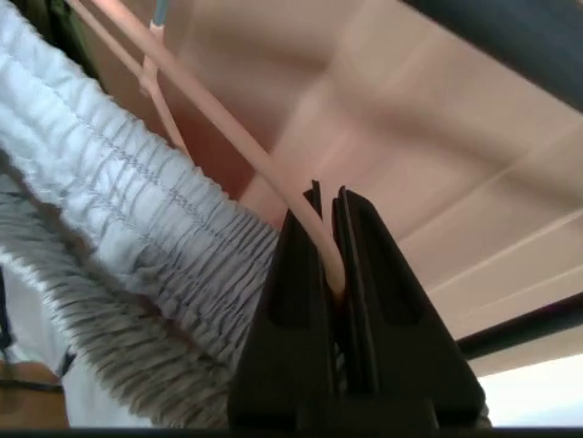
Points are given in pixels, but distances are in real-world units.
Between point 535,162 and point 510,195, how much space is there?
0.067 m

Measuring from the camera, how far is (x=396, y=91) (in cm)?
37.7

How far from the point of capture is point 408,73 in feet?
1.176

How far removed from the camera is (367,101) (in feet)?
1.278

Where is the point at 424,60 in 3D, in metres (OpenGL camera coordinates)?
(0.118, 0.140, -0.344)

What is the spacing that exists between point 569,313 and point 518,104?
0.682 feet

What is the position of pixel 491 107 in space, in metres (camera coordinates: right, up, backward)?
(0.198, 0.110, -0.384)

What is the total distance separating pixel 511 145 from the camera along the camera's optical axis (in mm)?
430

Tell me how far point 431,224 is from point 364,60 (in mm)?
307

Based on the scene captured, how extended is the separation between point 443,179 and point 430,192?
0.032m

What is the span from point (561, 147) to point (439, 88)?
180 millimetres

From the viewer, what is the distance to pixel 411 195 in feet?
1.707

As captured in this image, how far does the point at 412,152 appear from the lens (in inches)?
17.67

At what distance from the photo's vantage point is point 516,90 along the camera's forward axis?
0.367 metres

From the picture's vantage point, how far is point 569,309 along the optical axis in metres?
0.280

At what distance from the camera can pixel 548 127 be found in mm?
403

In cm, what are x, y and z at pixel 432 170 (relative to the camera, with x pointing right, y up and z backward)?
(17.3, 5.8, -47.5)

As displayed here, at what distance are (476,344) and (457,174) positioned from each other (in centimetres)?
22.1
